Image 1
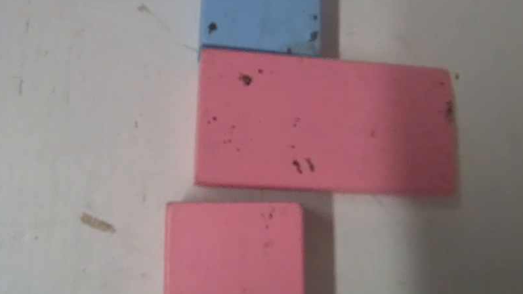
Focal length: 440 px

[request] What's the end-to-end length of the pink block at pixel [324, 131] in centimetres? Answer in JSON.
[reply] {"answer_cm": 6.0}
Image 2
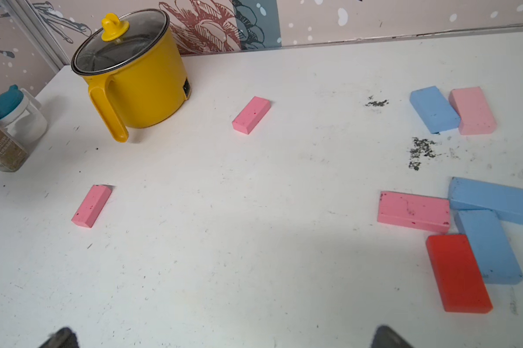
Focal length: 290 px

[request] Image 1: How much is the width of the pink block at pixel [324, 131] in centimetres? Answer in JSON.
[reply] {"answer_cm": 2.8}
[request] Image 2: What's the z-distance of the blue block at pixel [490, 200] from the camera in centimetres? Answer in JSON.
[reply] {"answer_cm": 27.8}
